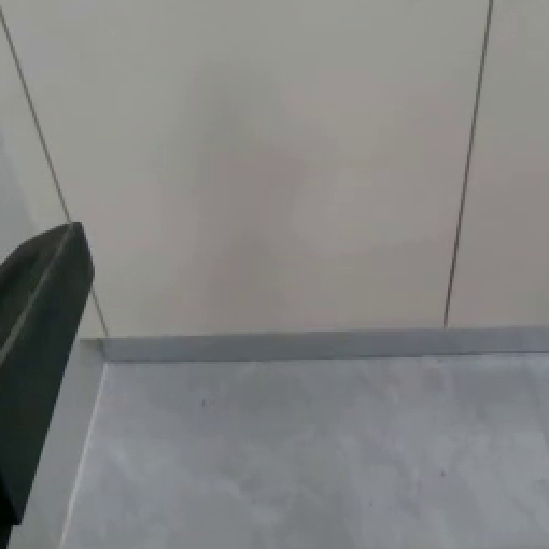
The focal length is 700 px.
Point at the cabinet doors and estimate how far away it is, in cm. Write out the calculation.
Location: (259, 93)
Opposite edges: (39, 106), (474, 106)
Span in pixels = 474 - 39 = 435 px
Physical span ~ 38.2 cm
Distance = focal length * physical span / span in pixels = 700 * 38.2 / 435 = 61.5 cm
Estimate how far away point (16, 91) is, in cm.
60.0
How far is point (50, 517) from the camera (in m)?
0.730
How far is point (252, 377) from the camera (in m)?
0.903
